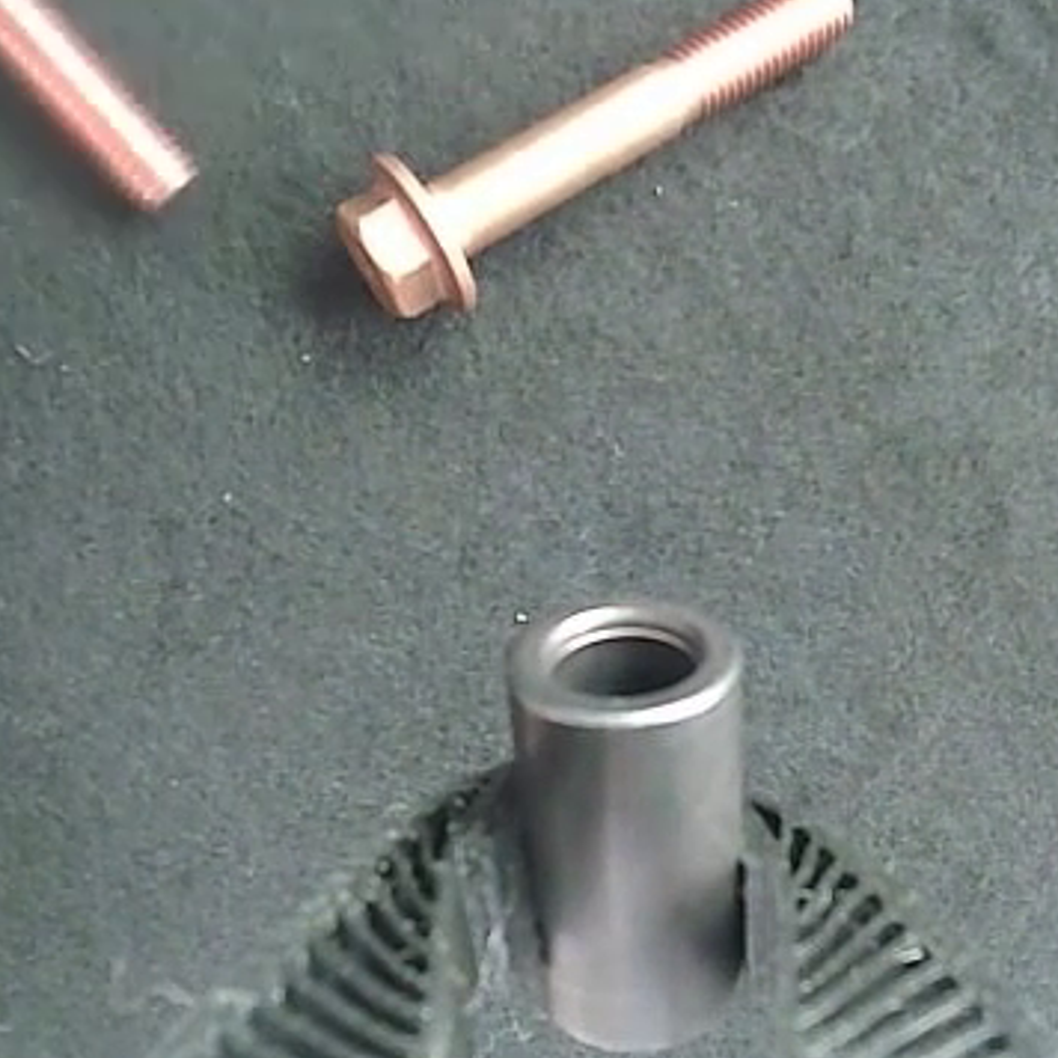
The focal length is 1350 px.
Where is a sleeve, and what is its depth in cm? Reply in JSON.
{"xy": [628, 777], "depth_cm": 10.5}
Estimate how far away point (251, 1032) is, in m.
0.093
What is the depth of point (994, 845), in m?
0.216
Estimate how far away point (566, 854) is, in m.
0.112
